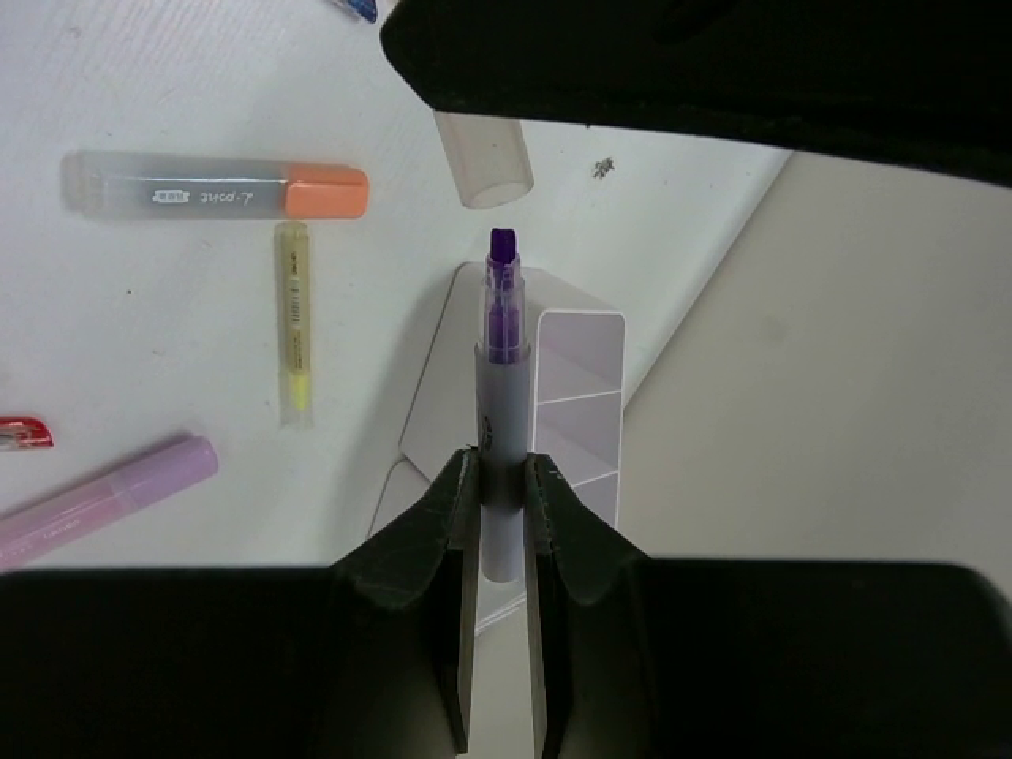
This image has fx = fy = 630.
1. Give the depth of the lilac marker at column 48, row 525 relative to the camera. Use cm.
About 26.8 centimetres
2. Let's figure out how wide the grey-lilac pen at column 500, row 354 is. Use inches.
About 0.4 inches
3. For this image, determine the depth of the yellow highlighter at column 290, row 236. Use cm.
About 28.5 centimetres
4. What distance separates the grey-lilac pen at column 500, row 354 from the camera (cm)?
About 11.8 centimetres
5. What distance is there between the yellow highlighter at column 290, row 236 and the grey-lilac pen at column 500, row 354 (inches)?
About 8.0 inches
